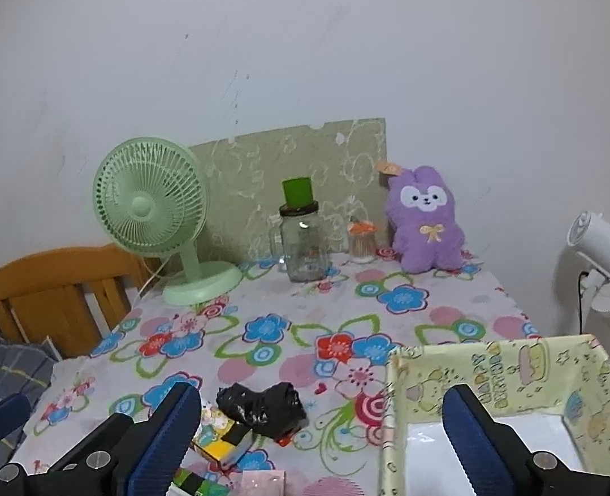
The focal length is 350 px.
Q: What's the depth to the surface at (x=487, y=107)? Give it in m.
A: About 0.632 metres
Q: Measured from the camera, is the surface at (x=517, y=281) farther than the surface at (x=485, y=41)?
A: Yes
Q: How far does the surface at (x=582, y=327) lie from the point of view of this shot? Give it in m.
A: About 0.604 metres
